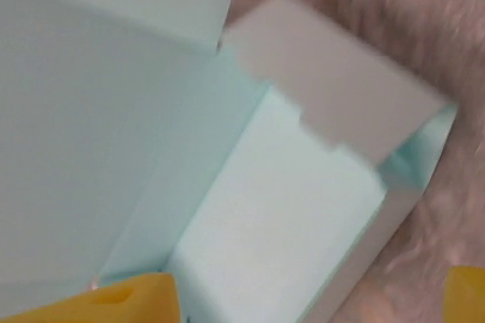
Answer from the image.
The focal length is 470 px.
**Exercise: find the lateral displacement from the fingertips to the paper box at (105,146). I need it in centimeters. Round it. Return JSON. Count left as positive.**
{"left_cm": 9}

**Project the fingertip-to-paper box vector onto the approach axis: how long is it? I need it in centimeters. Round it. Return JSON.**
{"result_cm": 11}

